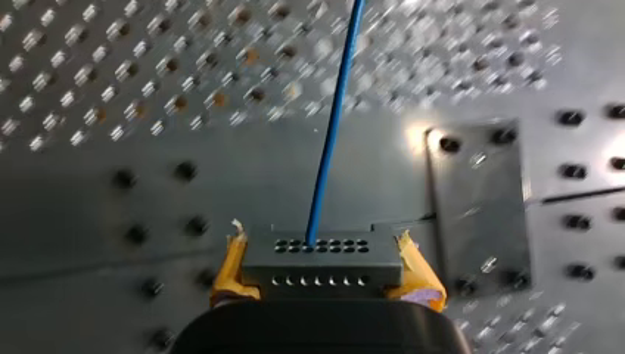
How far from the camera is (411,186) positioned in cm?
24.2

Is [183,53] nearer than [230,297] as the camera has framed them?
No

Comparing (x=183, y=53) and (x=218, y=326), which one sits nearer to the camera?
(x=218, y=326)

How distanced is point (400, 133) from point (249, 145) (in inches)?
3.16

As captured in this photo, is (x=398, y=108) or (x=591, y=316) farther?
(x=591, y=316)

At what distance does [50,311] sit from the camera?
9.21 inches

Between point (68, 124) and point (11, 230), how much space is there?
2.45 inches

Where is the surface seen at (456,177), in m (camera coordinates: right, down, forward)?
(0.077, -0.006, 0.240)

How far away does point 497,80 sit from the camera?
0.784ft

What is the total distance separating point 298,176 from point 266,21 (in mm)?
80

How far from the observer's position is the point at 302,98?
23.1cm

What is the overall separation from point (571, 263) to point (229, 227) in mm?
194

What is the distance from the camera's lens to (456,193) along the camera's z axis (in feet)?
0.791

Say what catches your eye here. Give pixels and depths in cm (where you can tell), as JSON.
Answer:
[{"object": "blue cable", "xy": [332, 133]}, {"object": "perforated table", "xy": [111, 95], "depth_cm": 22.2}, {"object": "grey connector", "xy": [322, 260], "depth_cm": 11.9}]

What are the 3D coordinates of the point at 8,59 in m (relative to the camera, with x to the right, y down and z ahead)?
(-0.149, -0.063, 0.216)

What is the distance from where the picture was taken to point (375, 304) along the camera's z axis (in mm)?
86

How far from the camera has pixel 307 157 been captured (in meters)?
0.235

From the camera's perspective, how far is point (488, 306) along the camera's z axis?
0.254 metres
